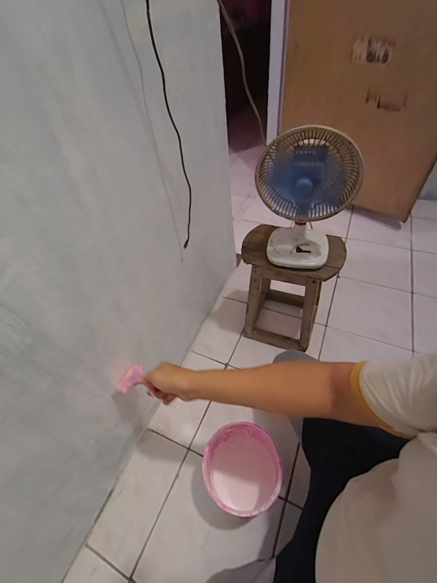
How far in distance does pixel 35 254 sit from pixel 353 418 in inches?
21.42

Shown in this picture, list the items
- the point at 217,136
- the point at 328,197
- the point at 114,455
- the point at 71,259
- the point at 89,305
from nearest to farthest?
the point at 71,259, the point at 89,305, the point at 328,197, the point at 114,455, the point at 217,136

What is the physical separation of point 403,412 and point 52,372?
0.539 metres

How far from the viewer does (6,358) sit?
393 millimetres

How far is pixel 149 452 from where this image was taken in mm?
827

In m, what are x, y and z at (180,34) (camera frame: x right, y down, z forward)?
(-0.079, -0.531, 0.545)

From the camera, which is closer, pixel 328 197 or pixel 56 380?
pixel 56 380

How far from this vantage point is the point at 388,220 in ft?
4.754

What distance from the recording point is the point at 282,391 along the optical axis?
1.408 feet

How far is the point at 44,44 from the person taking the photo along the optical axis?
34.3 centimetres

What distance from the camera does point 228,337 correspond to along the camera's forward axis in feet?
3.606

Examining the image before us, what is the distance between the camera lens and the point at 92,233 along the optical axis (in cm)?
48.8

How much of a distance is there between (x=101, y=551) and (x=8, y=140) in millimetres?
934

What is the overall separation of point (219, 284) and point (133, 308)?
624mm

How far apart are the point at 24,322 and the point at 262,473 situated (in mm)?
704

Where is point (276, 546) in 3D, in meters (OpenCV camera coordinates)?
(0.145, 0.632, 0.656)

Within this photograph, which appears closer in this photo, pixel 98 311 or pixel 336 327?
pixel 98 311

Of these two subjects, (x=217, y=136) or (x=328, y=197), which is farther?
(x=217, y=136)

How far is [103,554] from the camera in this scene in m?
0.682

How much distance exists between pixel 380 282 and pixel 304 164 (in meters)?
0.847

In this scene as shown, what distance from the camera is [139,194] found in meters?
0.579

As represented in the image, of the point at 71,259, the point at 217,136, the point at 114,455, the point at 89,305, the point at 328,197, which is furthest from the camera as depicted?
the point at 217,136

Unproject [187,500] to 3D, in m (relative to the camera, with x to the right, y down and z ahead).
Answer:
(-0.086, 0.588, 0.744)
